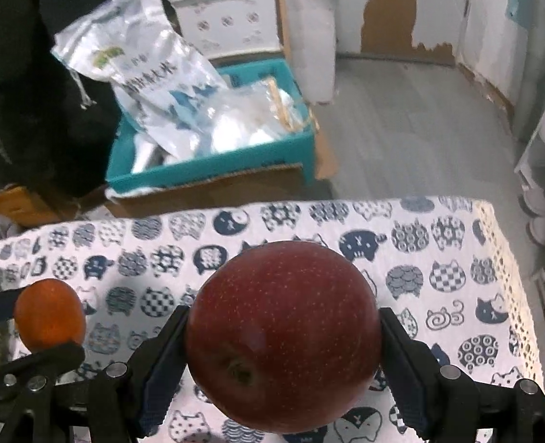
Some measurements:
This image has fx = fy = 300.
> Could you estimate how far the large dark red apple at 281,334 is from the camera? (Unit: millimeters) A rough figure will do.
approximately 70 millimeters
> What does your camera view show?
A round dark red fruit is near your black gripper over a white cloth with a dark cat print, with an orange round object at the left and a teal bin of plastic packaging behind.
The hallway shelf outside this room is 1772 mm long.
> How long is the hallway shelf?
1772 mm
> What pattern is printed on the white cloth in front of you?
It has a repeating print of dark cat figures, some of them checked or spotted.
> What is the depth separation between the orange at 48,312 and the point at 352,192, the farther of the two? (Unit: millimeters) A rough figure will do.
approximately 703 millimeters
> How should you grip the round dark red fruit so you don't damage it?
Close your jaws gently around its sides and use only enough force to hold it without bruising it.
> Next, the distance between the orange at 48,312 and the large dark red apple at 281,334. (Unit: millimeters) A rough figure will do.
approximately 126 millimeters
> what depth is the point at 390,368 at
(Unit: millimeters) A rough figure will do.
approximately 81 millimeters
